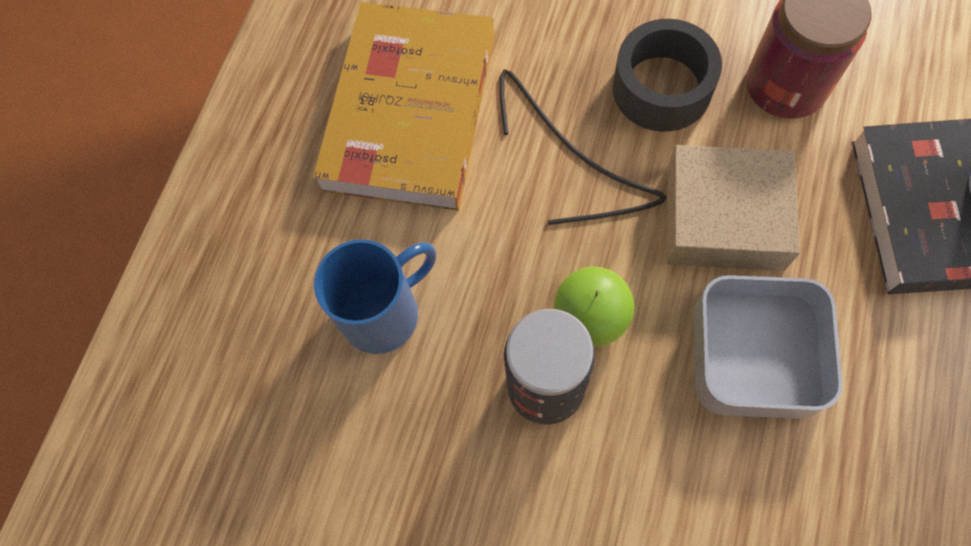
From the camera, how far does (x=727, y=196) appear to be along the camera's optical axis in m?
0.75

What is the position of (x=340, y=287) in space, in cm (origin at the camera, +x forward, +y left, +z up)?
(75.2, 13.4, -1.3)

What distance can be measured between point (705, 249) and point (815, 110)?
0.21 metres

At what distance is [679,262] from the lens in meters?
0.77

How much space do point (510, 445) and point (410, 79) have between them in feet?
1.25

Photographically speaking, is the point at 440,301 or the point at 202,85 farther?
the point at 202,85

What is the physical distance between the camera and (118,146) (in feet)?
6.22

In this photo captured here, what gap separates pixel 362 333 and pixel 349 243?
0.257 ft

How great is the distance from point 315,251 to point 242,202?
96 mm

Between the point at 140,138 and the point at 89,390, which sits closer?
the point at 89,390

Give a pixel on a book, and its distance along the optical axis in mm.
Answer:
(406, 106), 818 mm

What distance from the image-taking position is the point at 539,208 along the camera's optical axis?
80.8 cm

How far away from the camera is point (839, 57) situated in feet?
2.39

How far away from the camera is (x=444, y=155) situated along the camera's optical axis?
2.615 feet

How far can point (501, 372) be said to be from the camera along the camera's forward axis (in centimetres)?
75.4

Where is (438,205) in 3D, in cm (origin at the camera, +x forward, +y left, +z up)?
(81.1, 4.7, 6.8)

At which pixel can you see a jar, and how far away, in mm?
[548,365], 612 mm

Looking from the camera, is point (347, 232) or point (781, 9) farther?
point (347, 232)

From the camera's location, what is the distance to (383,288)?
0.78 m
